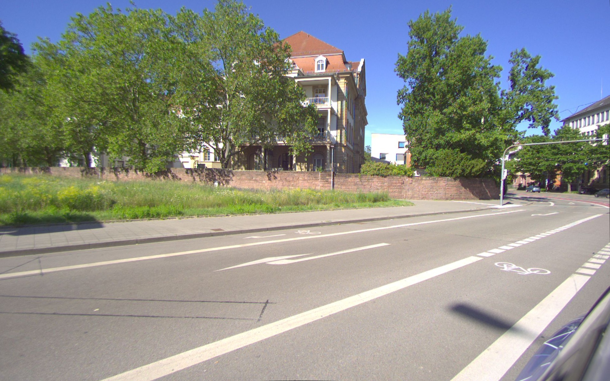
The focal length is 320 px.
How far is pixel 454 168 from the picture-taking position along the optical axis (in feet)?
104

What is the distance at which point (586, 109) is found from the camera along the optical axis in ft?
257

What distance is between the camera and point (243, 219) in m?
11.9

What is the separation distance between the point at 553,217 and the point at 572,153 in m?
73.9

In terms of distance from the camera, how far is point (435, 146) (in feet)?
133

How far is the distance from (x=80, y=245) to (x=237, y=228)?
4.09m

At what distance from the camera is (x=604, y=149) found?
58.4 meters

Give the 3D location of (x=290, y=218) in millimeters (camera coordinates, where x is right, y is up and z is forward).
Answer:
(-437, -1224, 12678)

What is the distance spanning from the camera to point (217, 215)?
12.5m

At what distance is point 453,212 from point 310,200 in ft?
28.0

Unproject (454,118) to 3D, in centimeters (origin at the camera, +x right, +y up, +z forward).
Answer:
(1623, 693, 3329)

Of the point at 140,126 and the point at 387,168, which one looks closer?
the point at 387,168

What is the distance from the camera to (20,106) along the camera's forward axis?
33236 mm

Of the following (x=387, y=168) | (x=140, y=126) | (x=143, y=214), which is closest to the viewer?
(x=143, y=214)

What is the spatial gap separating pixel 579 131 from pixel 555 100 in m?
55.7

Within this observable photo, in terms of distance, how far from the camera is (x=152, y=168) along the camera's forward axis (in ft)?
107

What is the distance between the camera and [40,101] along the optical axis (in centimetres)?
3489

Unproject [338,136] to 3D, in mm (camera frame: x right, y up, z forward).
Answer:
(5036, 6510, 42201)

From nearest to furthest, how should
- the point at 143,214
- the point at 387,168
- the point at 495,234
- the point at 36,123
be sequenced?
the point at 495,234 < the point at 143,214 < the point at 387,168 < the point at 36,123

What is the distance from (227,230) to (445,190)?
27.7 m

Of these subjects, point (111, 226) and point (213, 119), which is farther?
point (213, 119)

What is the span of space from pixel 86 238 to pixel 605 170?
3854 inches

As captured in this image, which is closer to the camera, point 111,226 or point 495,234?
point 111,226
